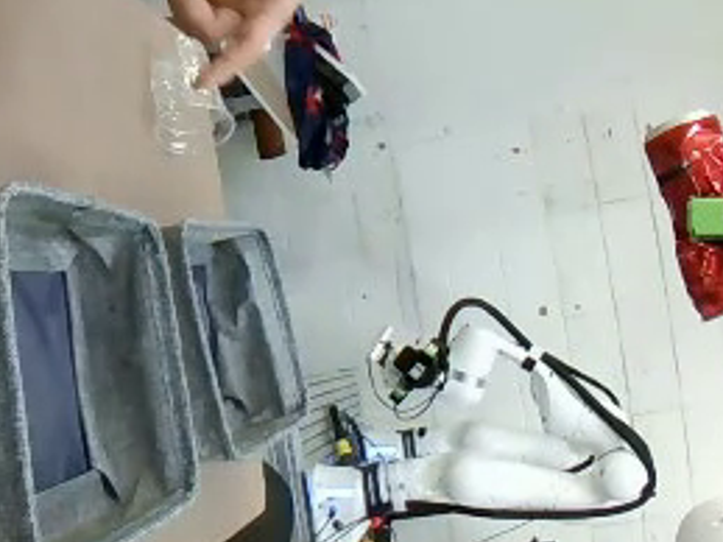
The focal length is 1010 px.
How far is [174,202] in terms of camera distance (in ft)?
3.499

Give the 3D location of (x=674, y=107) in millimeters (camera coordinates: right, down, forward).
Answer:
(1220, -625, 3763)

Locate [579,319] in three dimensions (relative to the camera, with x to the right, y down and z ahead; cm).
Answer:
(83.7, 18.0, 381.1)

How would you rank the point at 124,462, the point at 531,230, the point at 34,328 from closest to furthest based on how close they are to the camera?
the point at 34,328 → the point at 124,462 → the point at 531,230

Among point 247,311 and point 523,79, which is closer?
point 247,311

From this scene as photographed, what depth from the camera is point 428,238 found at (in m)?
3.902

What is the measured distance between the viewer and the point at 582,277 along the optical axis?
3.813m

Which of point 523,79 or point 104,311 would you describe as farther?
point 523,79

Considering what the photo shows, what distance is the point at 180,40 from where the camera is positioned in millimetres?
1190

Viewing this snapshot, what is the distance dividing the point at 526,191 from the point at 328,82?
1205 mm

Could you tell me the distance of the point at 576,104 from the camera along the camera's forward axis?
3828mm

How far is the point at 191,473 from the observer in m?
0.755

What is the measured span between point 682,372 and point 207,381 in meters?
3.218

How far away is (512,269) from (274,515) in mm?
2198

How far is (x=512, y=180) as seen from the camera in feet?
12.669

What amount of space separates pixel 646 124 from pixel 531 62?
0.500 meters

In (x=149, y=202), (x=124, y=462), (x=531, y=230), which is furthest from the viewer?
(x=531, y=230)

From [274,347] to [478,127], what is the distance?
2901 mm

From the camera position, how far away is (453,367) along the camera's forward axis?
2151mm

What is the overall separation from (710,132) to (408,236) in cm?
330.6

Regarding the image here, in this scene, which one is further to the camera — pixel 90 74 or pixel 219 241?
pixel 219 241

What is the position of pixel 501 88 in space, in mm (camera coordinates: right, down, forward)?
(554, -705, 3874)

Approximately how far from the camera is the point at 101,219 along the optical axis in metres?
0.688
